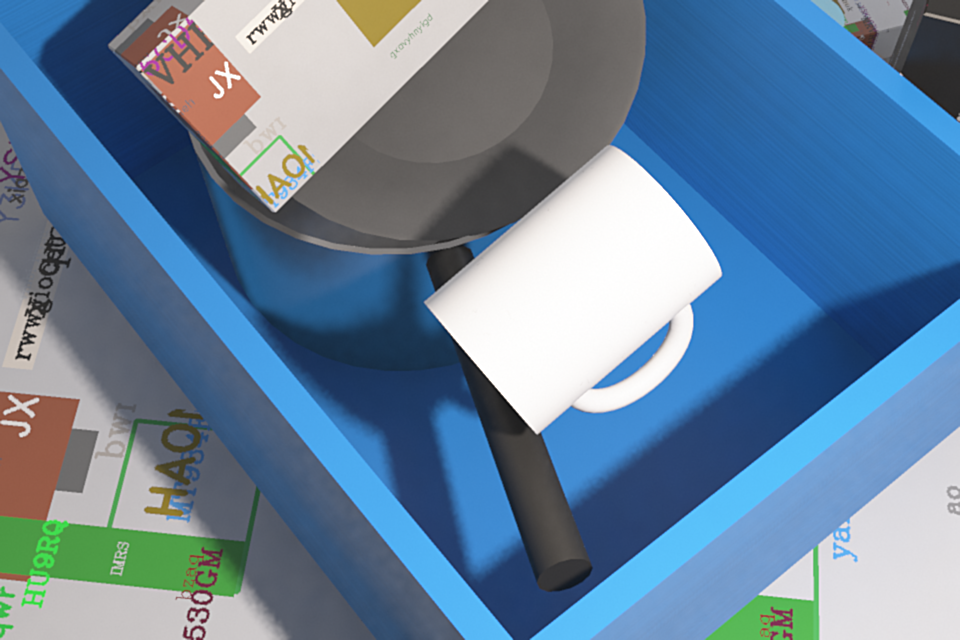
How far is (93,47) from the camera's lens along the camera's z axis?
0.702 metres

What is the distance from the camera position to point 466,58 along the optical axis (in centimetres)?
67.4

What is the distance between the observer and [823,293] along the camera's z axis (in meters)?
0.742

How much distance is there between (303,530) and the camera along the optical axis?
659 mm

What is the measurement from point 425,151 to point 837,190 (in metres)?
0.196

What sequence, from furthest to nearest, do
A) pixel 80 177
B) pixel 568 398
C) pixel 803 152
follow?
pixel 803 152, pixel 80 177, pixel 568 398

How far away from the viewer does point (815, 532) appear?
25.84 inches

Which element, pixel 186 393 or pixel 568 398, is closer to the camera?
pixel 568 398

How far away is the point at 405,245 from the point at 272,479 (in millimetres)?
171

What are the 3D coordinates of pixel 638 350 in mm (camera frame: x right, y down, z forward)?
(82, 16, 739)

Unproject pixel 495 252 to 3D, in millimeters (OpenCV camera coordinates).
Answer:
(6, -25, 535)

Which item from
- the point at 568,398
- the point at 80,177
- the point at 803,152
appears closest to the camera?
the point at 568,398

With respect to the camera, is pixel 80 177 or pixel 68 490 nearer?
pixel 80 177

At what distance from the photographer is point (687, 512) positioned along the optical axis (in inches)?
27.34

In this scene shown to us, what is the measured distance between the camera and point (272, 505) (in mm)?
696

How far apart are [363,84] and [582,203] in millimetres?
144

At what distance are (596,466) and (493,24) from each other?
21.9 centimetres

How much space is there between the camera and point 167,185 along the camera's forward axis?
0.790m

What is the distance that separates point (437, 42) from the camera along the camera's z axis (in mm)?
634

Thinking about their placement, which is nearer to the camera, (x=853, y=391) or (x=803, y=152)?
(x=853, y=391)

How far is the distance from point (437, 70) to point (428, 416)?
0.172 meters

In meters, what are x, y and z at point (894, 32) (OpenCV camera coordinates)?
(0.237, -0.164, 0.820)

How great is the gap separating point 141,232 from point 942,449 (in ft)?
1.325
